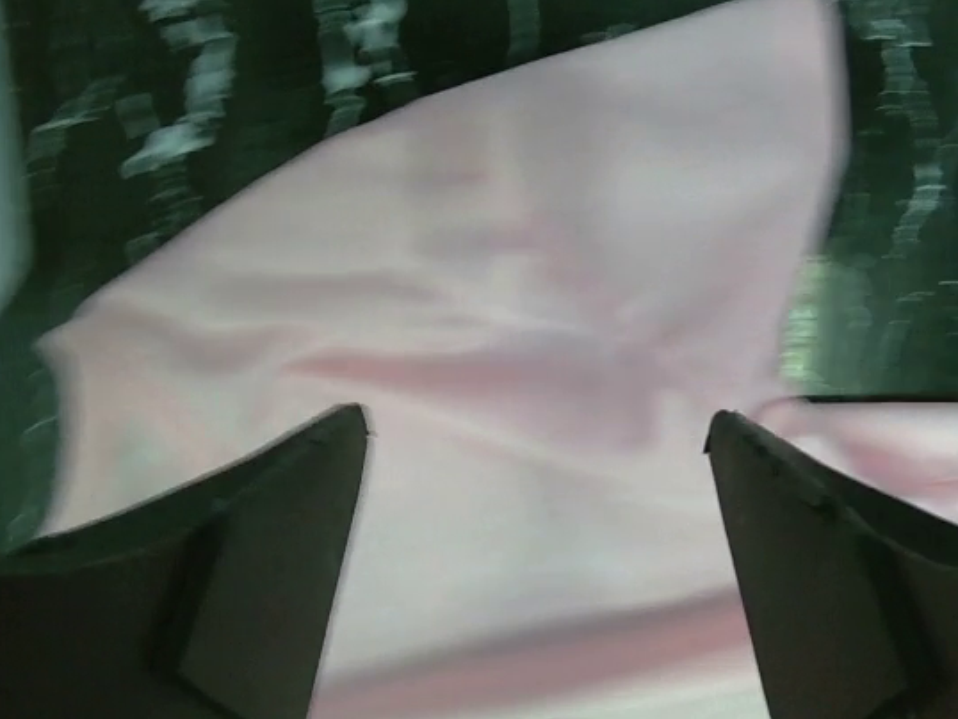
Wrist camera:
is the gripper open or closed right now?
it's open, with a wide gap between the two fingers.
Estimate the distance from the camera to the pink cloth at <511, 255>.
Depth: 235 millimetres.
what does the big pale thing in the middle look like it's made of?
soft, thin fabric
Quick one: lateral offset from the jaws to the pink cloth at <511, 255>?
11 millimetres left, more or less.
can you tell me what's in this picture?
a blurry close-up of a crumpled pale pink cloth on a dark greenish surface with light streaks, with two dark gripper fingers at the bottom.
